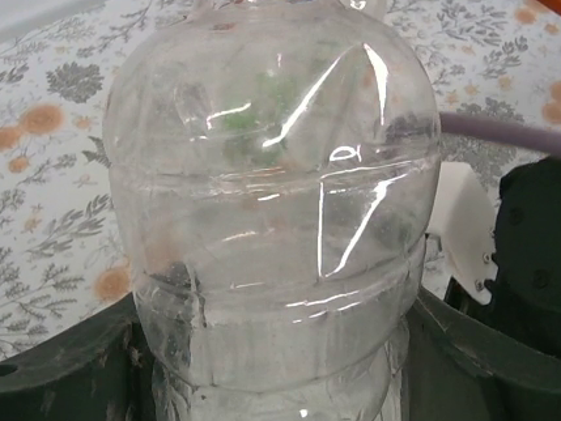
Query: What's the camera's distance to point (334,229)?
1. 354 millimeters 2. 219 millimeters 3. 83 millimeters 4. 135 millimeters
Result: 3
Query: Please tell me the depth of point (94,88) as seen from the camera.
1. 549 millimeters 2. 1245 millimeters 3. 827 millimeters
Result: 1
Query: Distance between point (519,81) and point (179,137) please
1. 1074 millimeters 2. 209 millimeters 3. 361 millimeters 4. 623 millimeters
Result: 4
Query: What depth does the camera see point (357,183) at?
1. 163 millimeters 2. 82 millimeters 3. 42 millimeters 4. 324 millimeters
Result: 2
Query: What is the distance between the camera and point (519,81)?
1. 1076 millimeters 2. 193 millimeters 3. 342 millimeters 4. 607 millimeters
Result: 4
